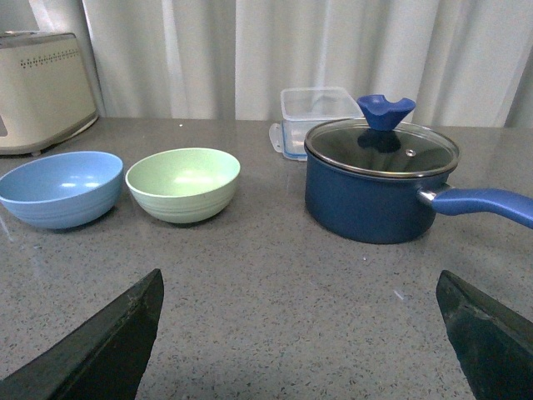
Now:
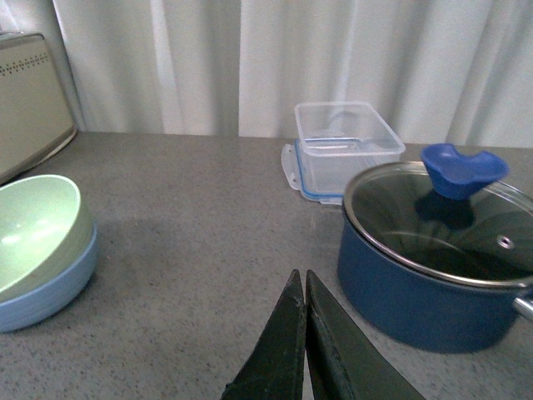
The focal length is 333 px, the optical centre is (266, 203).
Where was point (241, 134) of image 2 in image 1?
[237, 118]
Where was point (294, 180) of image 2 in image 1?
[278, 146]
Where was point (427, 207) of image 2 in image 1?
[365, 139]
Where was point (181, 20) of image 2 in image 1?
[186, 20]
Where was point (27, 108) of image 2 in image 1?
[62, 92]
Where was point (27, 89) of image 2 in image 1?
[61, 76]
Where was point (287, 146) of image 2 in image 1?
[275, 124]
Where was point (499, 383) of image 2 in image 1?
[413, 258]
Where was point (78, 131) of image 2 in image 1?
[99, 116]
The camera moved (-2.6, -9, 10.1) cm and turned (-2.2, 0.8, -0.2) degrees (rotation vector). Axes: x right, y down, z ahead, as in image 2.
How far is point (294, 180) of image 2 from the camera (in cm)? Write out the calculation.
Match in image 1: (278, 146)
Lens distortion: small
Corrected for the turn = (278, 146) rotated by (2.2, -0.8, 0.2) degrees = (274, 133)
Shift in y = 133 - 180 = -47 px
Pixels from centre = 133 - 203 = -70 px
Depth = (focal length · move down - pixels from centre · move ahead) / shift = (333 · (-9) - (-70) · 10.1) / (-47) = (-2997 - (-707)) / (-47) = -2290 / (-47) = 48.7 cm
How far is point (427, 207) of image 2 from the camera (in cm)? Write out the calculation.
Match in image 1: (365, 139)
Lens distortion: small
Corrected for the turn = (365, 139) rotated by (2.2, -0.8, 0.2) degrees = (361, 126)
Shift in y = 126 - 207 = -81 px
Pixels from centre = 126 - 203 = -77 px
Depth = (focal length · move down - pixels from centre · move ahead) / shift = (333 · (-9) - (-77) · 10.1) / (-81) = (-2997 - (-777.7)) / (-81) = -2219.3 / (-81) = 27.4 cm
